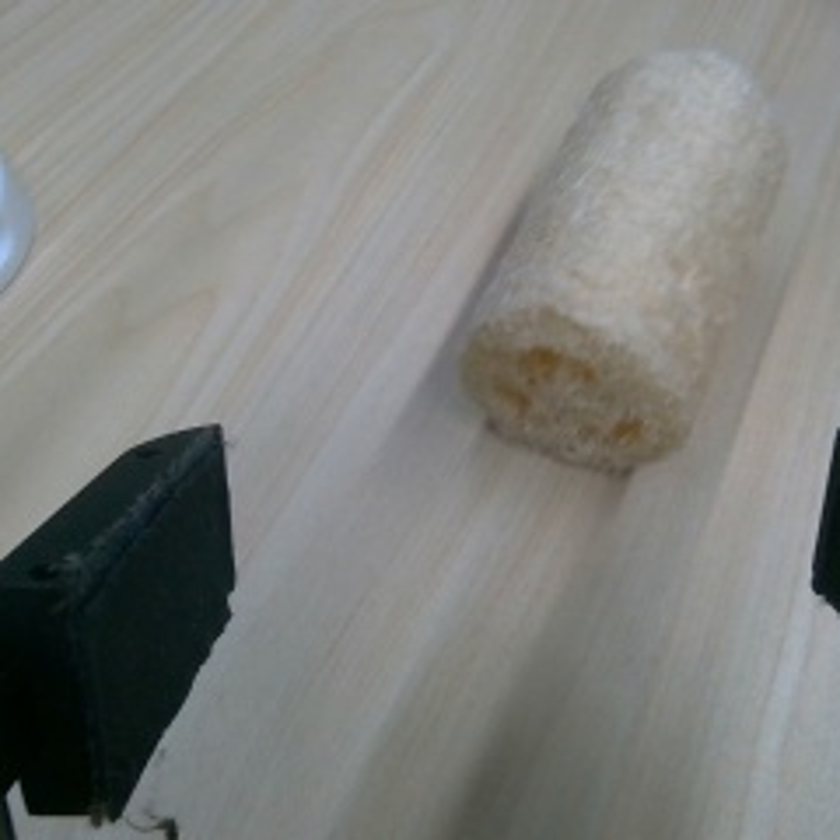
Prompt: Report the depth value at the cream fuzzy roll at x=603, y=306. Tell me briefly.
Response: It's 131 millimetres away.

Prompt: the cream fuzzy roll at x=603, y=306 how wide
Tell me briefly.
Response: Close to 44 millimetres.

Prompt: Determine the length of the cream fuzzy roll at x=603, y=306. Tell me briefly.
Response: That's around 89 millimetres.

